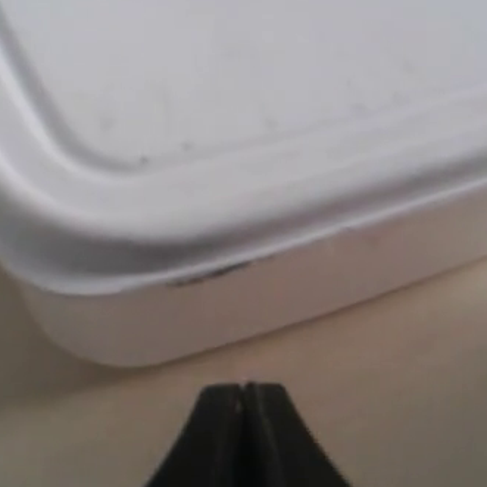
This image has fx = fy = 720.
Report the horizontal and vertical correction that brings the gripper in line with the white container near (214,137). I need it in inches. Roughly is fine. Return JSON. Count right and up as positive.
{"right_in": 0, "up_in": 2}
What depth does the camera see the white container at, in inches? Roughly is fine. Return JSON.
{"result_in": 4}
